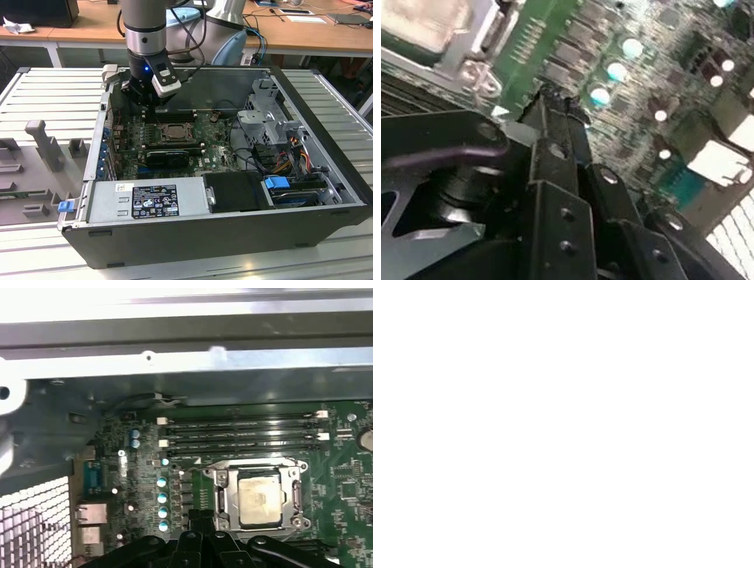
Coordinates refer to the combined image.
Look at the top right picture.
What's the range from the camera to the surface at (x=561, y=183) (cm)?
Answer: Roughly 10.8 centimeters from the viewpoint.
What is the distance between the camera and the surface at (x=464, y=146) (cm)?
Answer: Somewhere near 10.0 centimeters.
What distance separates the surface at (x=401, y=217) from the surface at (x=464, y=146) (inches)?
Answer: Roughly 0.8 inches.
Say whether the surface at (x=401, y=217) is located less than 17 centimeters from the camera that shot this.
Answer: yes
